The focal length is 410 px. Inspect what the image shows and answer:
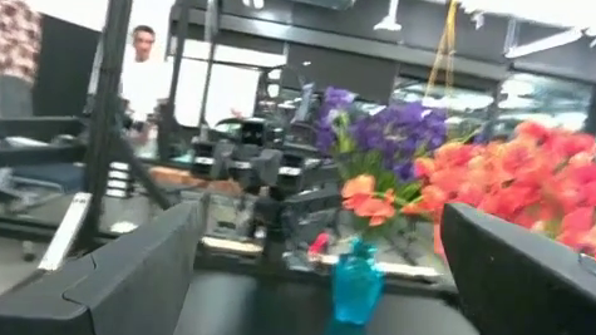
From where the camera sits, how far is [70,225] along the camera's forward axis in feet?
2.339

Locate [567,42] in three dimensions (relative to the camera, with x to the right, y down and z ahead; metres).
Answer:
(2.895, -1.346, 4.327)

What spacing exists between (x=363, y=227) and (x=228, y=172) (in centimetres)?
23.3

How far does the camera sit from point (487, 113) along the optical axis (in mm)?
4523

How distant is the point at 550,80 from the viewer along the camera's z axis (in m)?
4.453

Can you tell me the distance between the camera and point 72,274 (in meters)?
0.067

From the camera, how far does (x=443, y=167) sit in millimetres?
297

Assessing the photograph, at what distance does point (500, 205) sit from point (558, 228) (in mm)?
40

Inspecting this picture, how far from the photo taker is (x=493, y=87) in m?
4.480

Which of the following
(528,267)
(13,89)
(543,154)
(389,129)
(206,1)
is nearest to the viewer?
(528,267)

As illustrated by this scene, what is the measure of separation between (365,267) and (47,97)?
126.34 inches

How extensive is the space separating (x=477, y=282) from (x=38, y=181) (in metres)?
3.174

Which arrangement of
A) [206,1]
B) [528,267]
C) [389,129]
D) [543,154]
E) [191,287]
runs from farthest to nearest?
[206,1] → [191,287] → [389,129] → [543,154] → [528,267]

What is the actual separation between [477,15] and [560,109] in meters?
1.399

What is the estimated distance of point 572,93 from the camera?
4.461 m

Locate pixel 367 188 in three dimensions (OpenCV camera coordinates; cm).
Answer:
(6.3, 1.9, 37.3)

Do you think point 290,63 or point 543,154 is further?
point 290,63

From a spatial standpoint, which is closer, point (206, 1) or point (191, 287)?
point (191, 287)

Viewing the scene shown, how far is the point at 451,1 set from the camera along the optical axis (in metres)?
4.328

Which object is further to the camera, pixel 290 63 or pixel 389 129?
pixel 290 63

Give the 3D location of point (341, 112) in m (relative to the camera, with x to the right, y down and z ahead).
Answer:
(0.067, -0.085, 0.624)

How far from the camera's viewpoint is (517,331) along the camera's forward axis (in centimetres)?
7.9

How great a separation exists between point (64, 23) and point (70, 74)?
0.387m
